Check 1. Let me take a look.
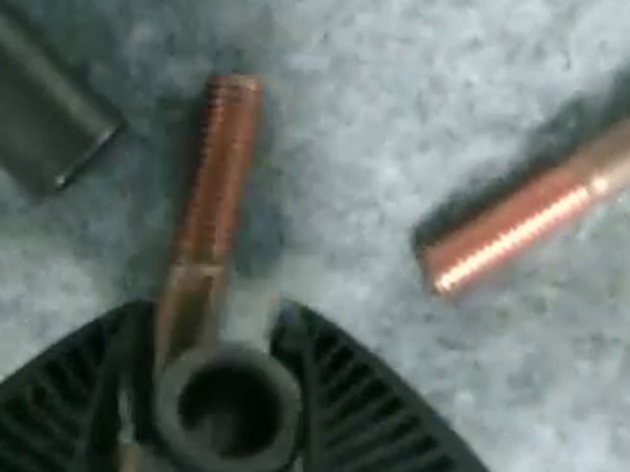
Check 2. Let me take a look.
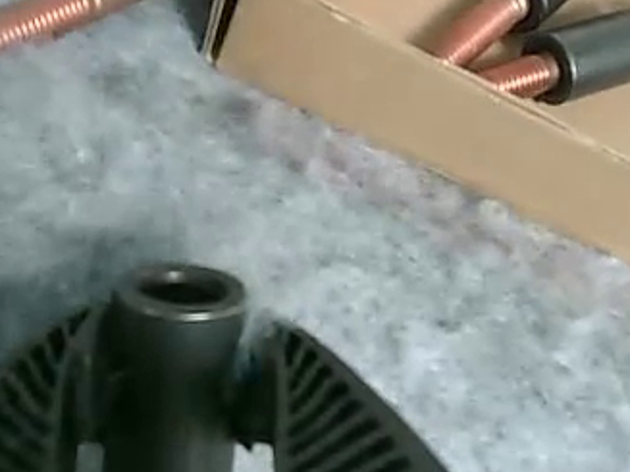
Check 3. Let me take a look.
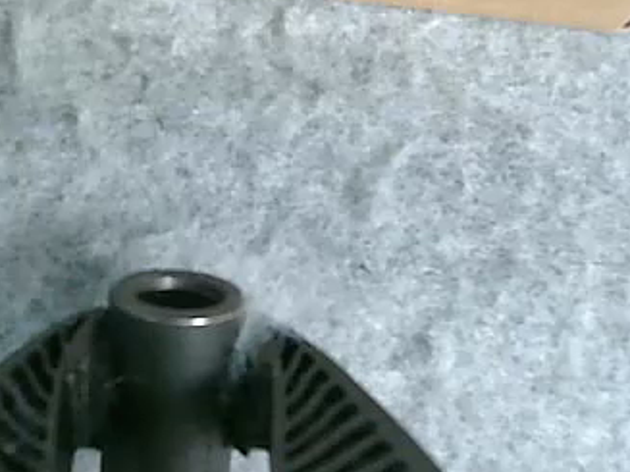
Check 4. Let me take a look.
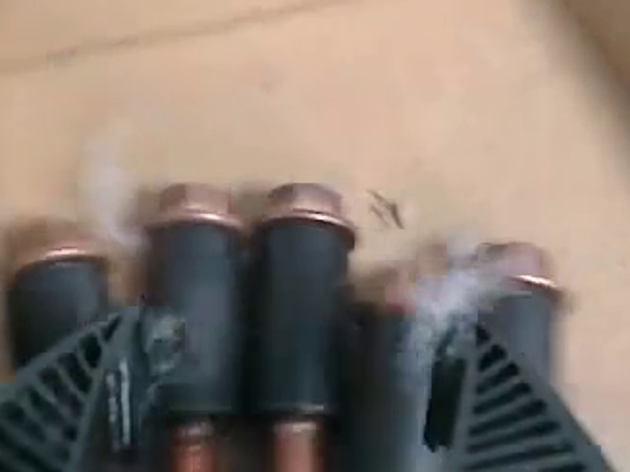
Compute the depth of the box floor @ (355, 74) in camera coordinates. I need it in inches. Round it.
around 8 inches
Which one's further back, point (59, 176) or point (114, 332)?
point (59, 176)
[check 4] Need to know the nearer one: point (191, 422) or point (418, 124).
point (191, 422)
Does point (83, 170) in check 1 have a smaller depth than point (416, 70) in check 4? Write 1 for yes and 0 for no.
1
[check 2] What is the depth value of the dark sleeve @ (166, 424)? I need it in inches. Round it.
around 5 inches
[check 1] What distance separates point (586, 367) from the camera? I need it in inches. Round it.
around 6 inches
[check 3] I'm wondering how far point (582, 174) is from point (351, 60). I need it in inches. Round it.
around 2 inches
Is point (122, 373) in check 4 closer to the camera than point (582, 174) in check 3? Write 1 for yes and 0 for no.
1
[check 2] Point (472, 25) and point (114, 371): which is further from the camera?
point (472, 25)
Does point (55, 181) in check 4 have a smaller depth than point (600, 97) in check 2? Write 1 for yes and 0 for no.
1
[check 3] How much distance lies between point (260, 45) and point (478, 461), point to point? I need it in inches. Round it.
around 3 inches
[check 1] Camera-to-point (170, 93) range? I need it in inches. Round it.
around 5 inches
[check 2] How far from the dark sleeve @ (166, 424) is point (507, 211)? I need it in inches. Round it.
around 5 inches
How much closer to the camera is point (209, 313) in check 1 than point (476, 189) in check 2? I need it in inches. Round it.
3 inches
